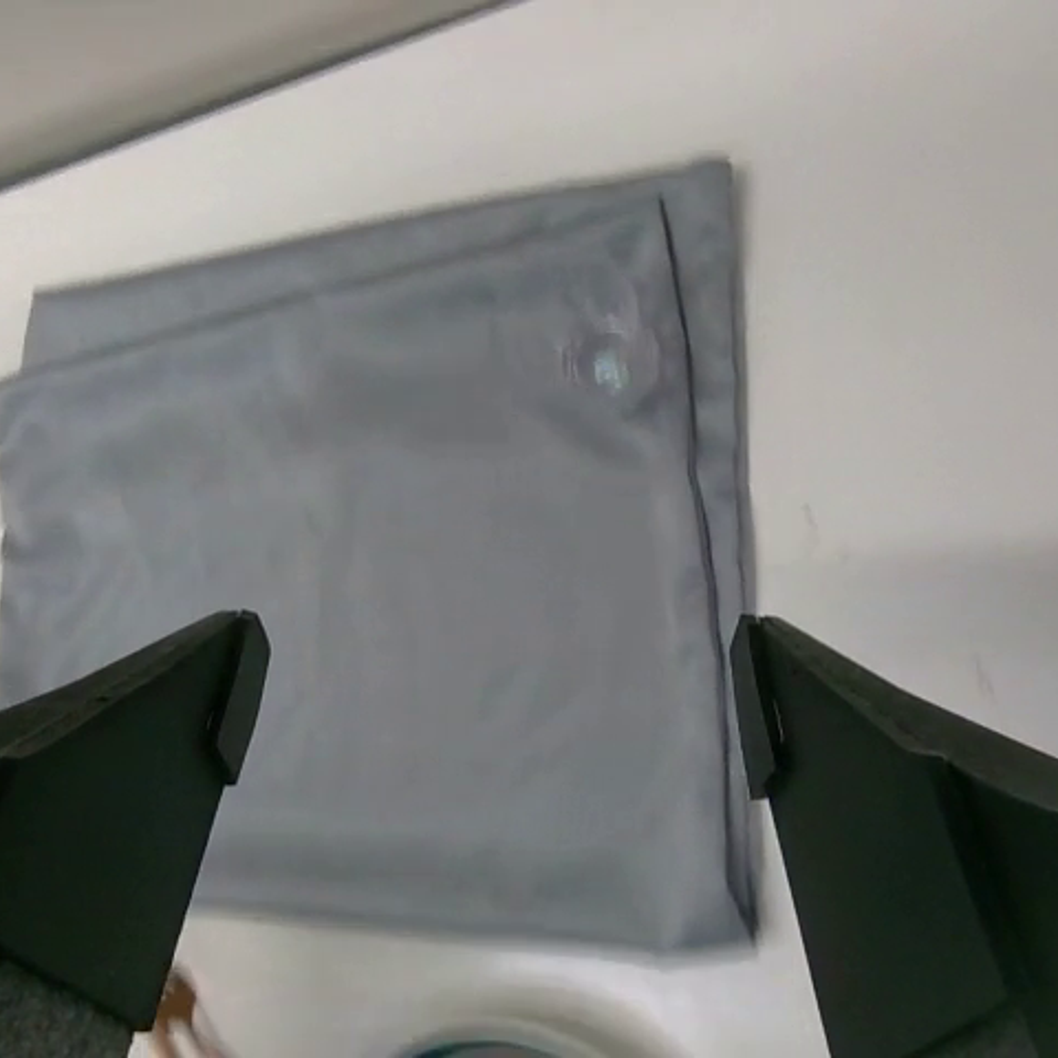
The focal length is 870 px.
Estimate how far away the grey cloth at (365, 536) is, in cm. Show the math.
Real size ≈ 35.8 cm
Edge pixels: (359, 232), (373, 920)
Size in the image = √((373 - 359)² + (920 - 232)²) = 688 px
Distance = focal length · real size / size in the image = 870 · 35.8 / 688 = 45.3 cm
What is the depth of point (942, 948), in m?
0.08
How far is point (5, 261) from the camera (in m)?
0.58
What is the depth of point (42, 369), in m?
0.54
